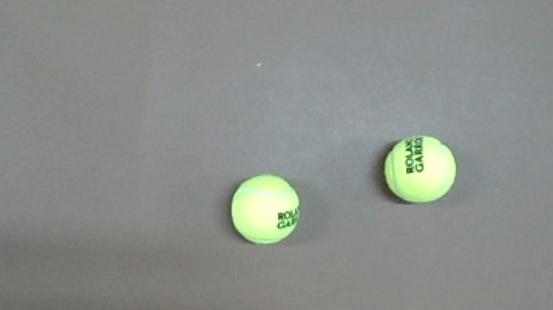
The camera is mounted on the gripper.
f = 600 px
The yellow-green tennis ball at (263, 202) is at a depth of 566 millimetres.
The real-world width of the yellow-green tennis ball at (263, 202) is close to 64 millimetres.
